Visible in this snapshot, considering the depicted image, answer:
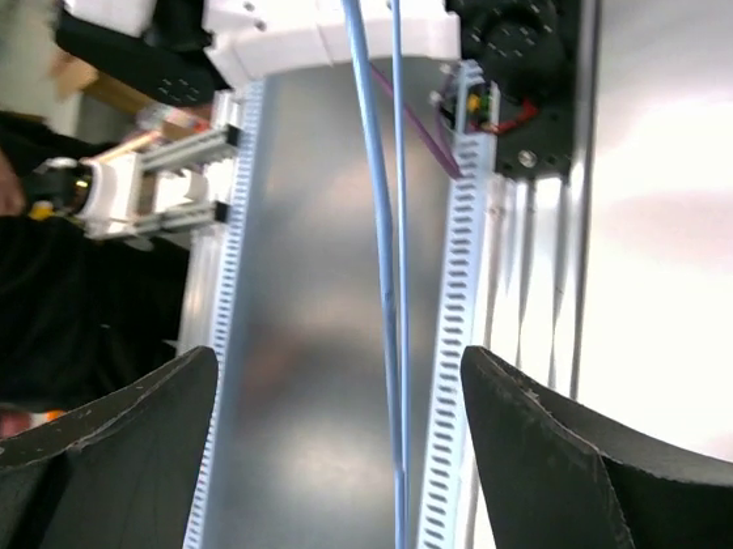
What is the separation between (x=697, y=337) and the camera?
0.363 metres

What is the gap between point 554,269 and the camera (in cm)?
43.5

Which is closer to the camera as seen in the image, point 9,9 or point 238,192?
point 238,192

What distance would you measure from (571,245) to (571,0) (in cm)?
22.2

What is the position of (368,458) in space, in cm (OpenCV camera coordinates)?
(0.2, 19.0, 52.4)

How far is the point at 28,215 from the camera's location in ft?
2.964

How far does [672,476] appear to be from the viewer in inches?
2.43

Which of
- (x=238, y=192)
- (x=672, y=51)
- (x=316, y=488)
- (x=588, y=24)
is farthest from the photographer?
(x=238, y=192)

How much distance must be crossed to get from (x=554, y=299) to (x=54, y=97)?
10.652 ft

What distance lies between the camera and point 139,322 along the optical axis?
104.1 cm

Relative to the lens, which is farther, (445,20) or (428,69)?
(428,69)

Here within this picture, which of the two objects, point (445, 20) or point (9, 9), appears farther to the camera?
point (9, 9)

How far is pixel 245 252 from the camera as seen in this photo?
72.1cm

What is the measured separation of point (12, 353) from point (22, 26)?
3741 mm

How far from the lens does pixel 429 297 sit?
51.0 cm

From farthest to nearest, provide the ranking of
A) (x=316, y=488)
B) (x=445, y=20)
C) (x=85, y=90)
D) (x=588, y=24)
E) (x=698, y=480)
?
(x=85, y=90) → (x=316, y=488) → (x=588, y=24) → (x=445, y=20) → (x=698, y=480)

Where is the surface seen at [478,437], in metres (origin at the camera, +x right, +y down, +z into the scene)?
(0.029, 0.042, 0.132)

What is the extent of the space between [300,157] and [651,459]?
649mm

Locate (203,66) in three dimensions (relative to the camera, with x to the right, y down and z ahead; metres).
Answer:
(-0.129, -0.165, 0.403)

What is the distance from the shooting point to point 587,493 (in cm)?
7.4

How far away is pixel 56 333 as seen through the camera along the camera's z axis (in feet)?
3.010

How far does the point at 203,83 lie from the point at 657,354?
0.408 m

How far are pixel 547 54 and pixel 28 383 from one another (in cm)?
98.1
